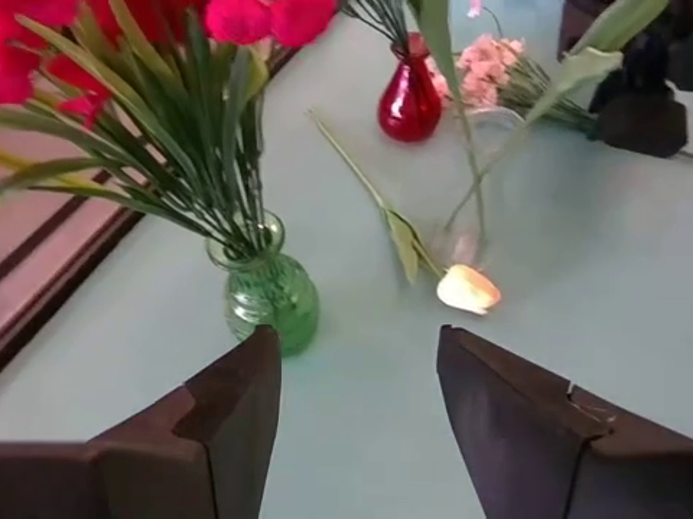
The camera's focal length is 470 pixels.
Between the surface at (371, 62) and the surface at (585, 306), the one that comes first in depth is the surface at (585, 306).
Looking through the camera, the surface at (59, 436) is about 36 centimetres away.
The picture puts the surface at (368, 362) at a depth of 38 centimetres.
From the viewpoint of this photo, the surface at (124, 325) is 41 centimetres away.
